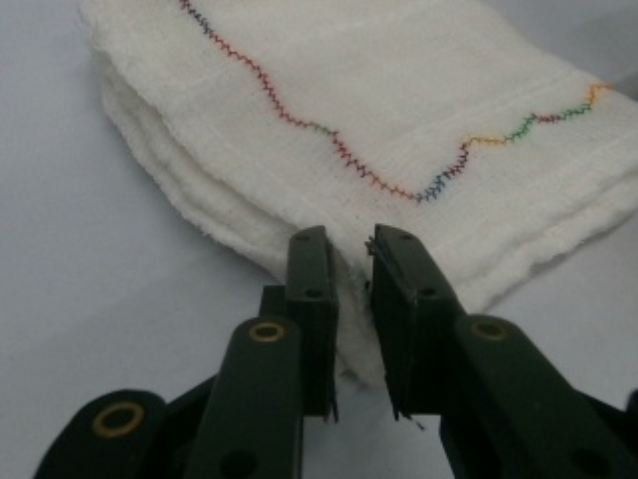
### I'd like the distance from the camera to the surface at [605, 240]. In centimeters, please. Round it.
14 cm

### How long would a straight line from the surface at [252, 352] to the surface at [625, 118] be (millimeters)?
143 mm

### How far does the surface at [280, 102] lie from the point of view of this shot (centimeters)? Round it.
13 cm

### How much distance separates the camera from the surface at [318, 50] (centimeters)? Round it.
13 cm

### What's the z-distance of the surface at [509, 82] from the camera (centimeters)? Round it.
14 cm

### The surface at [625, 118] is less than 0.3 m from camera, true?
yep

